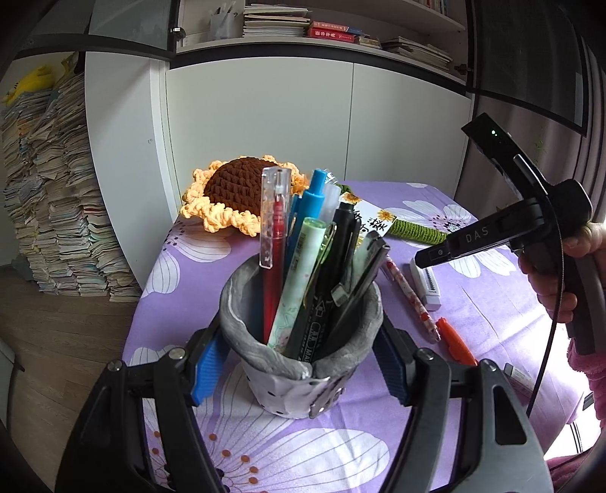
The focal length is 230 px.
1. What's the distance to the spot at pixel 330,142 from the camera position? Use centimeters.
64
2. Can you tell me whether the spot at pixel 316,142 or the spot at pixel 330,338 is closer to the camera?
spot at pixel 330,338
3. Roughly how far is the spot at pixel 386,140 from the spot at pixel 330,338 in the actual scene? Use centimeters.
73
4. Of the spot at pixel 386,140 and the spot at pixel 230,311, which lies nearer to the camera?
spot at pixel 230,311
5. Depth check: is the spot at pixel 483,204 in front of the spot at pixel 370,213 from the camera's point of view?
Nope
